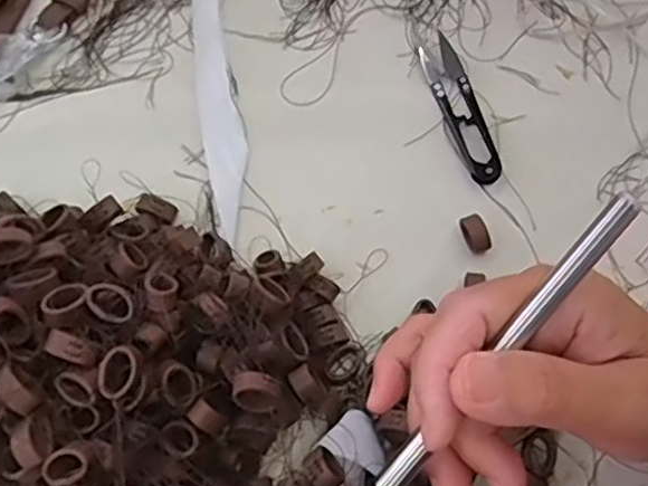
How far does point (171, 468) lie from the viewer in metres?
0.31

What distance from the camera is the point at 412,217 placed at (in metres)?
0.39

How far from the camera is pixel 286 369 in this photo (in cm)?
31.8

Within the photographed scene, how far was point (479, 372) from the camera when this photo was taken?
20.9 cm

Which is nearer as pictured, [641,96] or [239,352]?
[239,352]

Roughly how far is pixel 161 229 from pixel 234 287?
0.239 ft

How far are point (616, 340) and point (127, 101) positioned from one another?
0.30 metres

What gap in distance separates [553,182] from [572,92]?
6.4 centimetres

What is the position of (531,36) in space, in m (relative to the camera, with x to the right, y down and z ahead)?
(0.128, -0.127, 0.427)

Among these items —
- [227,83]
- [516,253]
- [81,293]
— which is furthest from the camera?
[227,83]

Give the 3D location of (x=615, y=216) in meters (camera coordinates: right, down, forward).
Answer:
(0.089, -0.008, 0.209)

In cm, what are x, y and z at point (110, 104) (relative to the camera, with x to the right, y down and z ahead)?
(-12.1, -7.9, 41.7)

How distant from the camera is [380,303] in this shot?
0.37 metres

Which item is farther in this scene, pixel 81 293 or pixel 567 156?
pixel 567 156

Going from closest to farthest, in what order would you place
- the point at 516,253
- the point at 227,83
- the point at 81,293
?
the point at 81,293 < the point at 516,253 < the point at 227,83

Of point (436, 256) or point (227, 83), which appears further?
point (227, 83)

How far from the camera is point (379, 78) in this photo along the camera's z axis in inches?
16.63

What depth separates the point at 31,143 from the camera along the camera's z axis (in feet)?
1.33

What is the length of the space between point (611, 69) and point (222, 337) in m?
0.28

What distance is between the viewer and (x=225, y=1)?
0.45 m

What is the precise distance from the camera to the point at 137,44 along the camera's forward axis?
43.8cm

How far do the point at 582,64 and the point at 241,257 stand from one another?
235 millimetres

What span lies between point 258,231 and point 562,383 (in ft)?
0.70
